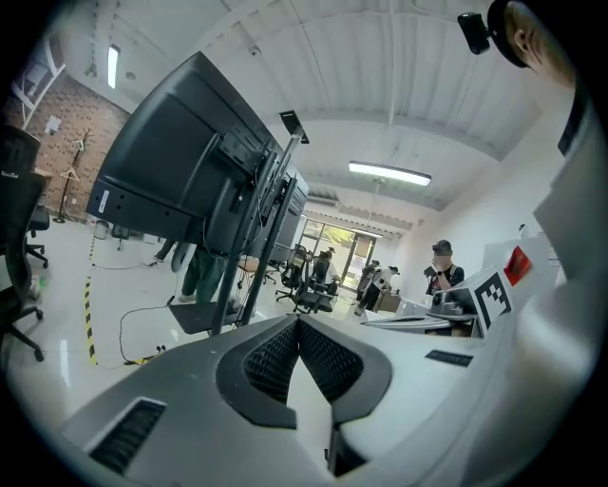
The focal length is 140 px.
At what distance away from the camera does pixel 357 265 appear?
477.4 centimetres

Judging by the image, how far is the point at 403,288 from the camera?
11.604ft

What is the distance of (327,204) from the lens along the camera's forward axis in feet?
14.510

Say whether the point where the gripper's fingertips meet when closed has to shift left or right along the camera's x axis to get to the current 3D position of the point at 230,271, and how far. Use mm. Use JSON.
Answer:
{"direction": "left", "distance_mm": 307}

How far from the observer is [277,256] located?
1023 millimetres

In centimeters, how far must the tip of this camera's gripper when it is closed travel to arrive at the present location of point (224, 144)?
57.0

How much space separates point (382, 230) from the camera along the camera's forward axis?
478.4 cm

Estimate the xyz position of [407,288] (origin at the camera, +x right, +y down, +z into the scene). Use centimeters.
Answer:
(286.6, 133.2, 331.4)

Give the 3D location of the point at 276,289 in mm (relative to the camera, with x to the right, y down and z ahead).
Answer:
(-602, 1177, 3279)

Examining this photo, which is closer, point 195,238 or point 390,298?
point 195,238

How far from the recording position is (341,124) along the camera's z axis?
1.596 metres

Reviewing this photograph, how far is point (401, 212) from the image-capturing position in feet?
12.242

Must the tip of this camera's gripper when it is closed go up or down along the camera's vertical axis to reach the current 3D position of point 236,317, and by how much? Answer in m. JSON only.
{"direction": "down", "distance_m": 0.402}

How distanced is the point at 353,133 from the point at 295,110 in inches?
36.48

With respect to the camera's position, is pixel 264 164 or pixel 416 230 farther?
pixel 416 230

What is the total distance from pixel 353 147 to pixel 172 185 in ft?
8.488

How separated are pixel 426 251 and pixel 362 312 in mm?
2291

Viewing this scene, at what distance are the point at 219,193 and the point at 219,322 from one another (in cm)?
57.0

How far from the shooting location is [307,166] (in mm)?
3284

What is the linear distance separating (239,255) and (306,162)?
3136 mm

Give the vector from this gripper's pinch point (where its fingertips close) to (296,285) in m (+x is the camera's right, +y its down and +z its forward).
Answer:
(-0.111, 0.819, 2.552)

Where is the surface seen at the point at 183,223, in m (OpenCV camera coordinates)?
(-0.421, -0.061, 0.424)

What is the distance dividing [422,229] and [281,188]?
439.6 centimetres

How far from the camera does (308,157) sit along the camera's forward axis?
112.52 inches

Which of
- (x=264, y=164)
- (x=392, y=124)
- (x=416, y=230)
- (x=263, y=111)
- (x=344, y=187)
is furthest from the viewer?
(x=416, y=230)

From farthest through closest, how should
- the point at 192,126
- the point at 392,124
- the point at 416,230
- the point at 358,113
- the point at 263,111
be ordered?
the point at 416,230
the point at 263,111
the point at 358,113
the point at 392,124
the point at 192,126

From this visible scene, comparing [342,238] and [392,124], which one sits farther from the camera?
[342,238]
